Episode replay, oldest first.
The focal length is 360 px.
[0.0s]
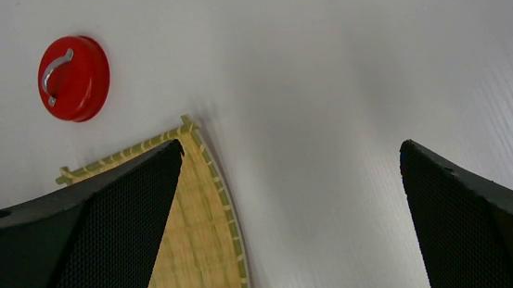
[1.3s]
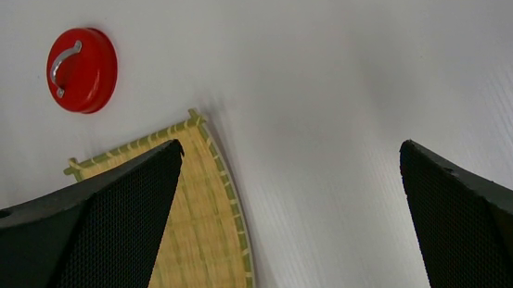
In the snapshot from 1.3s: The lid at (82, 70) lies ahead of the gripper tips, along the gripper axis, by 0.225 m.
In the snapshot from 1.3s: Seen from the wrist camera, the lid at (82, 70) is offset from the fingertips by 0.255 m left.
